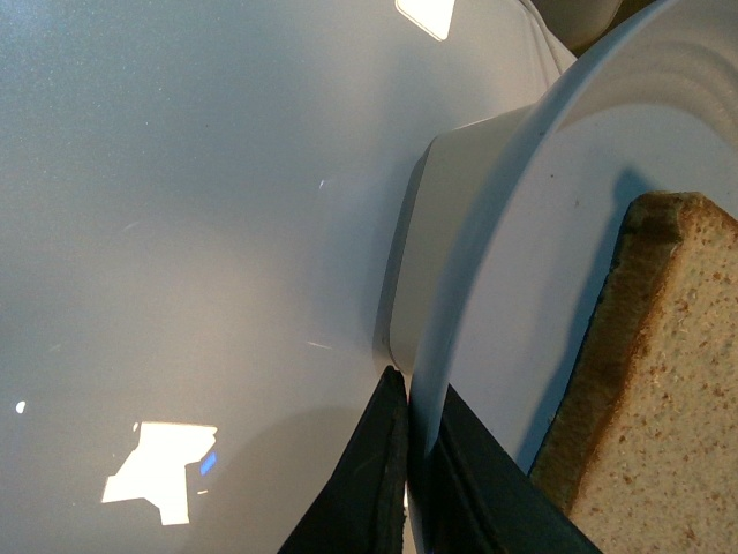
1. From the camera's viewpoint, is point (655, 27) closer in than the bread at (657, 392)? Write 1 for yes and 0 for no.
1
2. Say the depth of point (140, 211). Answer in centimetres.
31.5 centimetres
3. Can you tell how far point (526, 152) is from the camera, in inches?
3.2 inches
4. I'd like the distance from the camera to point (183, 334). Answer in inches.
13.1 inches
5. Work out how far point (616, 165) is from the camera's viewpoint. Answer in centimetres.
12.8 centimetres
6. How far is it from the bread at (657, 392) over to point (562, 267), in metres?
0.045 metres
